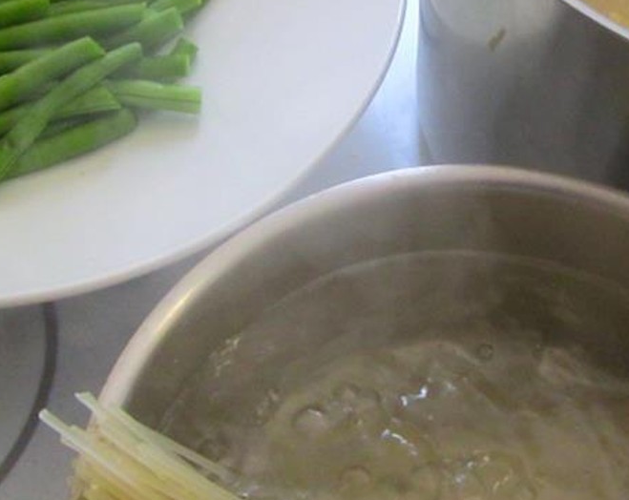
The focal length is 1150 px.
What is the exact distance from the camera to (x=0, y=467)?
0.61 meters

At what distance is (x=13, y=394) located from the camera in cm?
63

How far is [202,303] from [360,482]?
0.11 meters

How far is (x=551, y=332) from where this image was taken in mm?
545

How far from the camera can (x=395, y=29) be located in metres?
0.64

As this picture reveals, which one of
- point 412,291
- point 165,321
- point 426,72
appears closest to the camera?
point 165,321

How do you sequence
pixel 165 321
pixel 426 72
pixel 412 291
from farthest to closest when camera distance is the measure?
1. pixel 426 72
2. pixel 412 291
3. pixel 165 321

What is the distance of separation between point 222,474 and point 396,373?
0.10 meters

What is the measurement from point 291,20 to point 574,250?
243mm

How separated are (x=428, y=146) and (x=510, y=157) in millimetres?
100

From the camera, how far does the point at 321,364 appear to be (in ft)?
1.76

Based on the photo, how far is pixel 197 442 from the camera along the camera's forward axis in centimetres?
51

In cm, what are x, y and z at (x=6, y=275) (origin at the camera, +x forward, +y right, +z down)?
(57, -15, 1)

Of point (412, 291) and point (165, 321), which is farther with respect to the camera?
point (412, 291)

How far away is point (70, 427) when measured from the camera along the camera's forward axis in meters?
0.45

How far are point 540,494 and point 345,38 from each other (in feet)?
0.92

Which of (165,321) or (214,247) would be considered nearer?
(165,321)

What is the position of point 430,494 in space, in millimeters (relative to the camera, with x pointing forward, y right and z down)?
(509, 52, 108)

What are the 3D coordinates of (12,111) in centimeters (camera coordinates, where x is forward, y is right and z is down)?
(64, -16, -8)

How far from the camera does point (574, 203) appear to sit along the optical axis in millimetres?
490

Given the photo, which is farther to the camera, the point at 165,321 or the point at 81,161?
the point at 81,161

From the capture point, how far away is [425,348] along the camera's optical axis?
21.6 inches

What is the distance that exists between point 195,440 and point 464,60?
235mm
